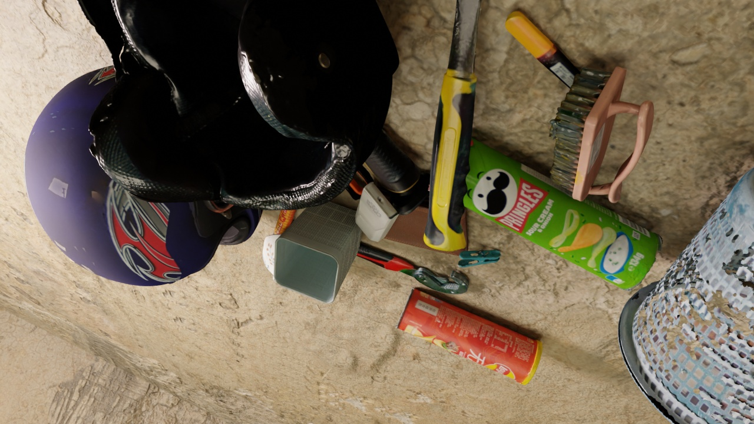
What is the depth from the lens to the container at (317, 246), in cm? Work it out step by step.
Edge pixels: (334, 203), (300, 292)
Actual size parallel to the image plane ~ 13.2 cm
Size in pixels = sqrt((334 - 300)**2 + (292 - 203)**2) = 95 px
Focal length ~ 540 px
Distance from the camera = focal length * actual size / size in pixels = 540 * 13.2 / 95 = 75.0 cm
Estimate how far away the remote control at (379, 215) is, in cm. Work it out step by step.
Edge pixels: (361, 193), (390, 229)
Actual size parallel to the image plane ~ 5.6 cm
Size in pixels = sqrt((390 - 361)**2 + (229 - 193)**2) = 46 px
Distance from the camera = focal length * actual size / size in pixels = 540 * 5.6 / 46 = 65.7 cm
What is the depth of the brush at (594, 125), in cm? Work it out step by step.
Edge pixels: (616, 66), (616, 202)
Actual size parallel to the image plane ~ 12.1 cm
Size in pixels = 202 - 66 = 136 px
Distance from the camera = focal length * actual size / size in pixels = 540 * 12.1 / 136 = 48.0 cm
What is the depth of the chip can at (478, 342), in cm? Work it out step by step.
Edge pixels: (404, 308), (537, 365)
Actual size parallel to the image plane ~ 22.3 cm
Size in pixels = sqrt((537 - 404)**2 + (365 - 308)**2) = 145 px
Distance from the camera = focal length * actual size / size in pixels = 540 * 22.3 / 145 = 83.0 cm
